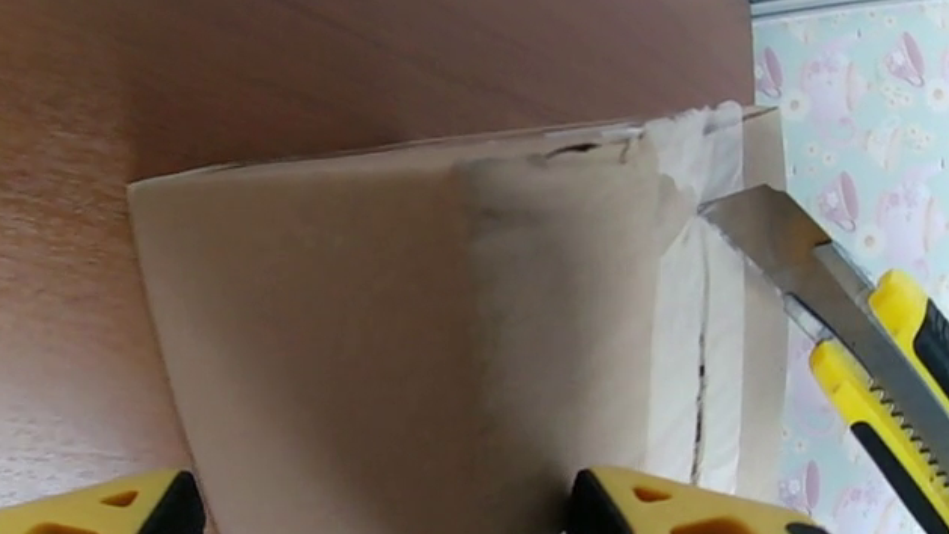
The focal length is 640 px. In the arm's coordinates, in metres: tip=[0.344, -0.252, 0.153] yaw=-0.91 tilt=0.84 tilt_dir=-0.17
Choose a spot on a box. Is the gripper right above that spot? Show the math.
Box: pixel (414, 332)
Spot straight below the gripper: (405, 489)
Offset right in the picture ≈ -0.002 m
Offset up in the picture ≈ 0.027 m
Picture right, in the arm's axes = (cos(yaw), sin(yaw)) = (cos(-0.91), sin(-0.91)) = (0.614, -0.790)
Picture up, in the arm's axes = (-sin(yaw), cos(yaw)) = (0.790, 0.614)
Move = offset right × picture right + offset up × picture up = -0.002 × (0.614, -0.790) + 0.027 × (0.790, 0.614) = (0.020, 0.018) m
New position = tip + move = (0.344, -0.252) + (0.020, 0.018) = (0.364, -0.234) m
Distance to move = √(0.020² + 0.018²) = 0.027 m
Lined up (within 0.02 m)? 0.027 ≥ 0.02, so no
